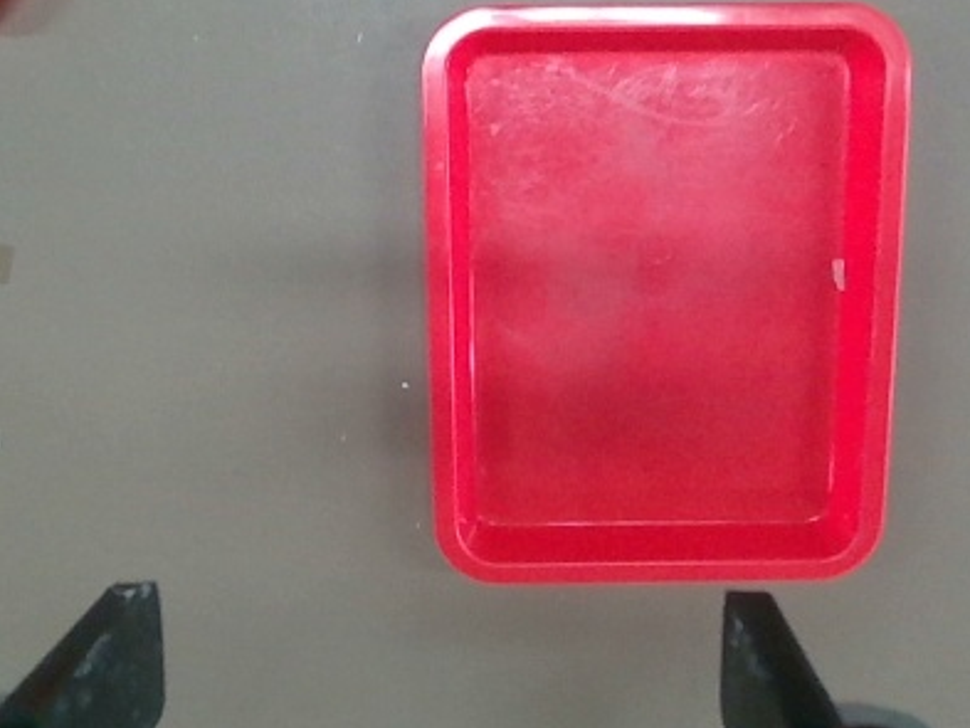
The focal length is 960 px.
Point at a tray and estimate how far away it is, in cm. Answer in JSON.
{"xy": [670, 287], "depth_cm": 56.4}
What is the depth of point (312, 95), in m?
0.547
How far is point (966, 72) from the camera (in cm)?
54.2
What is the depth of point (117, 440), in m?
0.584
